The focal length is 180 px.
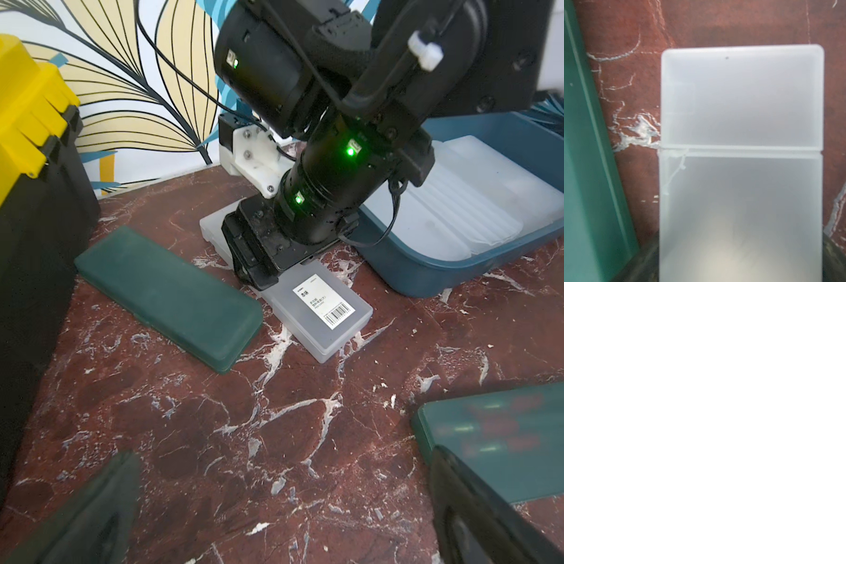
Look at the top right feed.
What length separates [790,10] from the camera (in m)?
0.090

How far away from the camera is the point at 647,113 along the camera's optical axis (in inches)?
4.42

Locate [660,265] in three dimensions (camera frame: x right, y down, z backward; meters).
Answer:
(-0.017, 0.047, -0.080)

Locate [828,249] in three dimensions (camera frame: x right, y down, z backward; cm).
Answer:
(5.2, 4.3, -6.8)

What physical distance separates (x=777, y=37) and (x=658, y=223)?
120mm

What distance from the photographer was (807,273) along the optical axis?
65mm

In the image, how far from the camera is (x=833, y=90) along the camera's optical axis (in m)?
0.086

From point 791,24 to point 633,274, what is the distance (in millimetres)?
130

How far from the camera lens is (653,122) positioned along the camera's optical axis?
112 mm

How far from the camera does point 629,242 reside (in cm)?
10.9

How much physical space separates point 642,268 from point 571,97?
82mm

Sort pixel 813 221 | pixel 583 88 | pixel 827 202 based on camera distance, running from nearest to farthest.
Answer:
1. pixel 813 221
2. pixel 827 202
3. pixel 583 88

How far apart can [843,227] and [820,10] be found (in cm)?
11.2

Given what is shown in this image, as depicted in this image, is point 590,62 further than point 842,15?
Yes

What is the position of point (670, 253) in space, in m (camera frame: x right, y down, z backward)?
(-0.013, 0.042, -0.078)

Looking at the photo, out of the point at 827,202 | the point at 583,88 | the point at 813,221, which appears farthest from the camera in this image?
the point at 583,88

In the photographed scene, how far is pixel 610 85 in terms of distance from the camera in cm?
11.8

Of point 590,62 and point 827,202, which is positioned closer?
point 827,202

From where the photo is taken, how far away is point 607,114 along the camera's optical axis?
118 mm

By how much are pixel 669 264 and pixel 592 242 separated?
3.9 cm

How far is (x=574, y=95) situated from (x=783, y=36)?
0.114 meters

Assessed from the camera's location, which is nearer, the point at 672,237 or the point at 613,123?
the point at 672,237

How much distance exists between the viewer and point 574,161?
95mm
